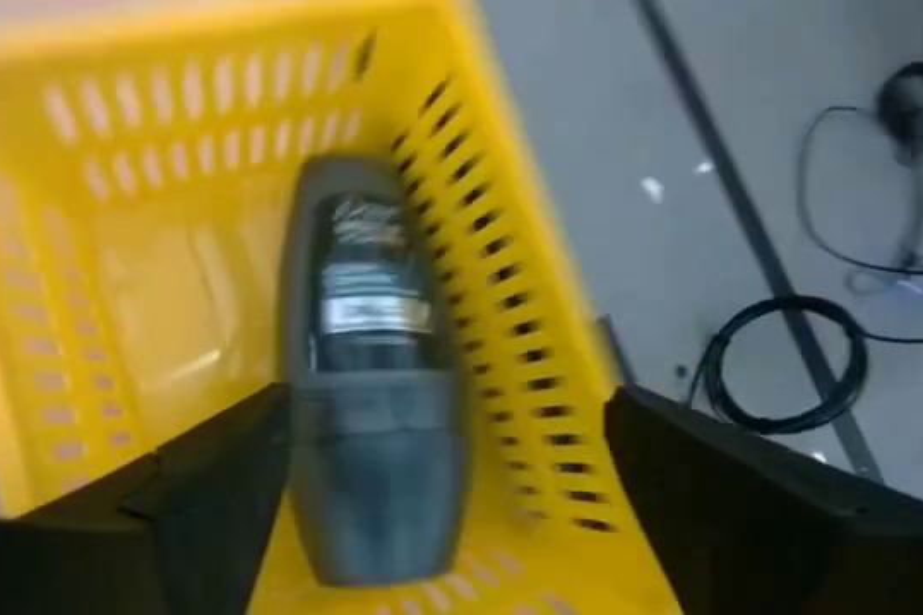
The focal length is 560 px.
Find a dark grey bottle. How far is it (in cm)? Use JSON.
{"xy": [363, 341], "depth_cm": 11.9}
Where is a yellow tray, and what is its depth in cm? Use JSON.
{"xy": [47, 238], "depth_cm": 11.9}
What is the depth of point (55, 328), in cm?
11.1
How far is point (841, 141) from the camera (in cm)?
24.6
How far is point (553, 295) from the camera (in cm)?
11.4
